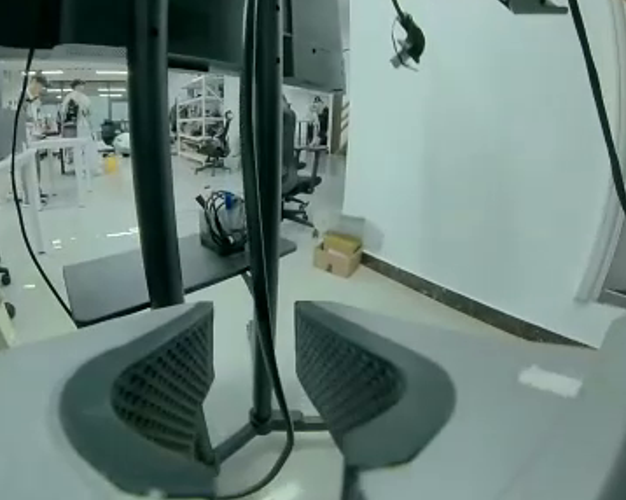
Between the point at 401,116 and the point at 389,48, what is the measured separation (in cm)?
39.7

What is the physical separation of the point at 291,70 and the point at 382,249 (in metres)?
1.325

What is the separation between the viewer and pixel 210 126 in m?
3.782

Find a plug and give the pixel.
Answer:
(404, 48)

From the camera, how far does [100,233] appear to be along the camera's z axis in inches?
67.70

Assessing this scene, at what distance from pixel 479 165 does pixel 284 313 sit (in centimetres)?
115.0

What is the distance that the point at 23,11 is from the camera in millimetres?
102

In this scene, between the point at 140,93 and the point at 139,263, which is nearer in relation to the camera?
the point at 140,93

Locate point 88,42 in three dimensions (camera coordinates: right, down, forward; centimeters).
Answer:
(-27.0, -24.5, 18.0)

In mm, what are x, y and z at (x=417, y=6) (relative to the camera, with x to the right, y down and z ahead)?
(629, -1192, 1003)

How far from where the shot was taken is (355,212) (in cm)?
172.5

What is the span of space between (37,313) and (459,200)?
7.045 ft

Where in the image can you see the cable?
(249,119)

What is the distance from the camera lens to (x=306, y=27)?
1.642ft

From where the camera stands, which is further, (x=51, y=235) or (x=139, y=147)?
(x=51, y=235)

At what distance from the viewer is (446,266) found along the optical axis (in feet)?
4.650

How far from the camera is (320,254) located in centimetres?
169.2

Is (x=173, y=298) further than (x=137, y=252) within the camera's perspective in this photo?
No

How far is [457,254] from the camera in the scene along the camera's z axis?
53.55 inches
